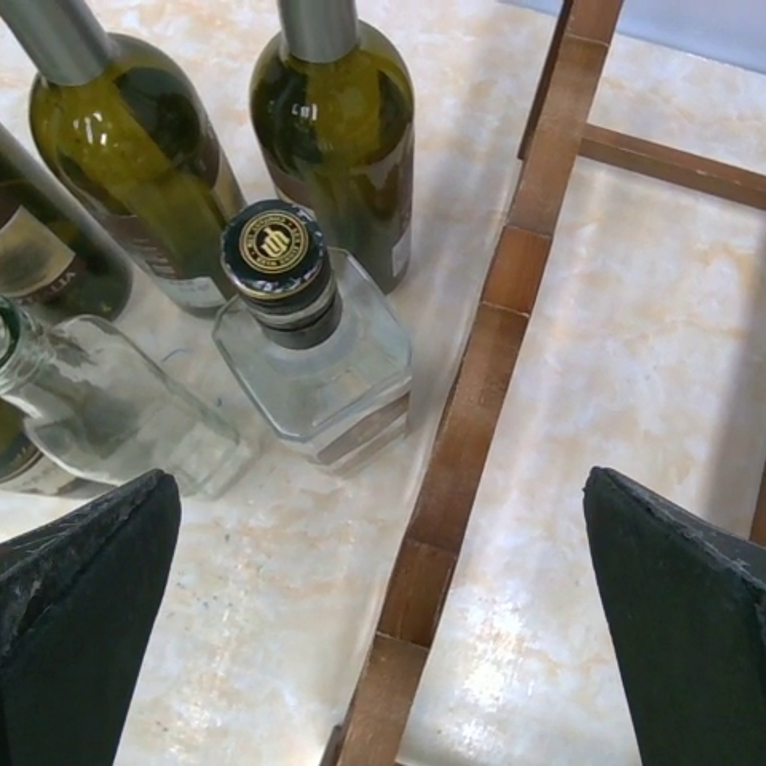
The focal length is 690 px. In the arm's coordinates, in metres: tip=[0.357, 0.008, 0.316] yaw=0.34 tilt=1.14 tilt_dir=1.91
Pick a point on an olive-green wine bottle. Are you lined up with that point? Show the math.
Olive-green wine bottle: at (331, 86)
Spot straight below the gripper: (384, 546)
Gap right in the picture: about -0.024 m
Gap up in the picture: about 0.167 m
Picture right, in the arm's axes = (cos(yaw), sin(yaw)) = (cos(0.34), sin(0.34)) = (0.943, 0.333)
Picture up, in the arm's axes = (-sin(yaw), cos(yaw)) = (-0.333, 0.943)
Move = gap right * picture right + gap up * picture up = -0.024 * (0.943, 0.333) + 0.167 * (-0.333, 0.943) = (-0.078, 0.149) m
Target = tip + move = (0.357, 0.008) + (-0.078, 0.149) = (0.279, 0.157) m
Distance to move = sqrt((-0.078)^2 + 0.149^2) = 0.168 m
Lined up (within 0.02 m)? 0.168 >= 0.02, so no
